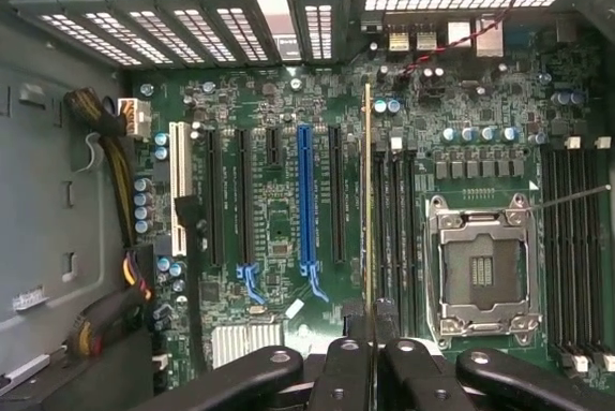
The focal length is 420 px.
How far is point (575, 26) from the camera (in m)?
0.268
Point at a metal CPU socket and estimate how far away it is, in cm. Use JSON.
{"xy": [479, 268], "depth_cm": 28.1}
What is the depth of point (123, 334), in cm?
23.7
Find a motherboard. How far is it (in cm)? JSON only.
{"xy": [269, 220], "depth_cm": 28.2}
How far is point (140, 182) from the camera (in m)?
0.273
